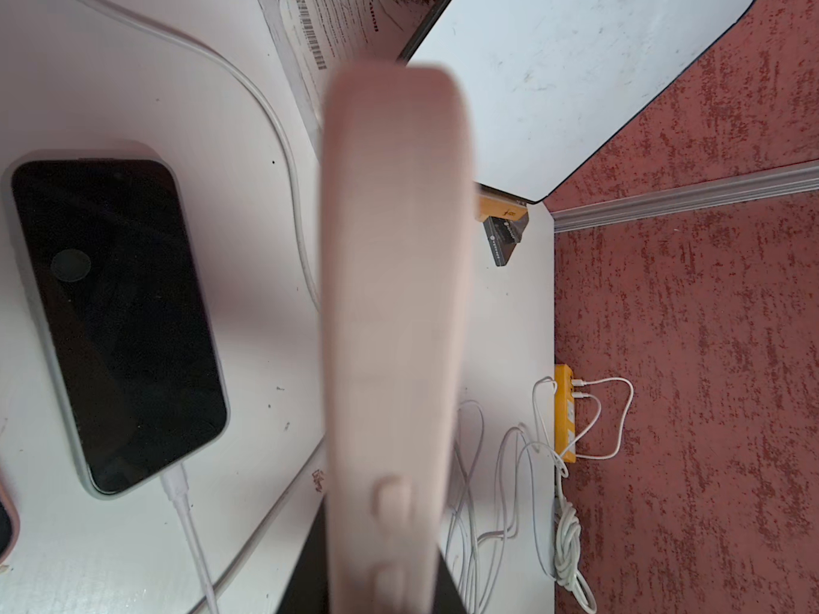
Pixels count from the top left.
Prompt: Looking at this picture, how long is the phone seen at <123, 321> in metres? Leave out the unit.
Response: 0.147

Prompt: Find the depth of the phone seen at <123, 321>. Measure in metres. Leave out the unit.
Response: 0.197

